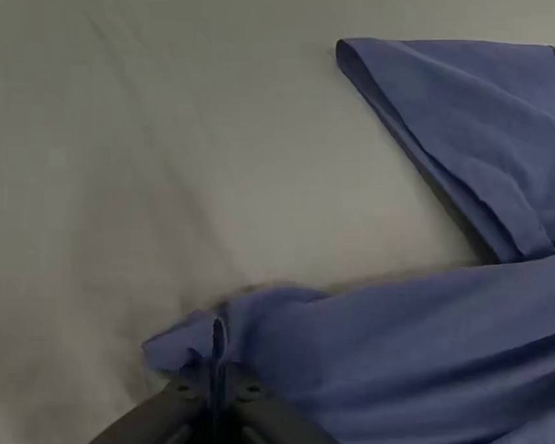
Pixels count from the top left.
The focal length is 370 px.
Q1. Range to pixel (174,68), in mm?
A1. I'd say 172 millimeters.

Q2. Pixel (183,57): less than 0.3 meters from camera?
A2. Yes

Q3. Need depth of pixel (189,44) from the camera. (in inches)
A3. Estimated at 7.2 inches.

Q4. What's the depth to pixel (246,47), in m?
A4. Close to 0.189 meters.

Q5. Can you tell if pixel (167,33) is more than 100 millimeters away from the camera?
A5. Yes

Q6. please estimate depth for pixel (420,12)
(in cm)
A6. Around 25.4 centimeters.

